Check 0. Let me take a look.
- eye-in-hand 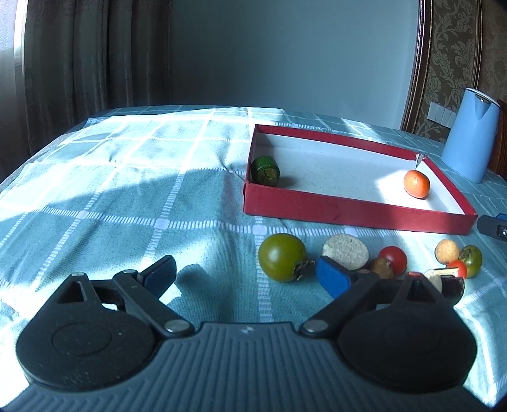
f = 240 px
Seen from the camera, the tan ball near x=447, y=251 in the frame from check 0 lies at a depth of 17.1 cm.
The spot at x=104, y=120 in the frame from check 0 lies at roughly 44.1 cm from the camera.
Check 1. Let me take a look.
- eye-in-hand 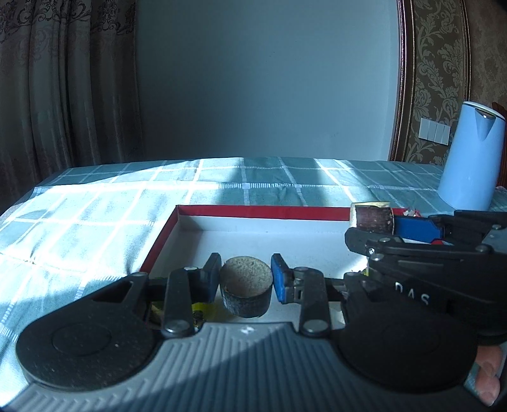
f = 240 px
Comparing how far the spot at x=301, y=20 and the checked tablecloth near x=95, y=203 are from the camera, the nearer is the checked tablecloth near x=95, y=203.
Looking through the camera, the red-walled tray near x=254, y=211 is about 28.0 cm away.
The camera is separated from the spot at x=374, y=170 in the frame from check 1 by 50.8 cm.
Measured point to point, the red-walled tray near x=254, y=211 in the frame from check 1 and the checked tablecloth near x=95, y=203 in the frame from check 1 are 27.2 cm apart.
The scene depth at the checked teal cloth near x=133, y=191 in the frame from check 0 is 24.2 cm.
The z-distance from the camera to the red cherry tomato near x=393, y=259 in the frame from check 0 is 16.2 cm.
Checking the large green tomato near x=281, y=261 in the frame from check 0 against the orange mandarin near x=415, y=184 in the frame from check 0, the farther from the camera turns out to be the orange mandarin.
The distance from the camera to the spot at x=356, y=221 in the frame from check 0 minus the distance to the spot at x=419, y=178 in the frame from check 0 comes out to -5.2 cm.
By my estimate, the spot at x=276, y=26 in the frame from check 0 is 88.4 cm from the camera.
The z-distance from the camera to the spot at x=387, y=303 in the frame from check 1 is 6.2 cm.
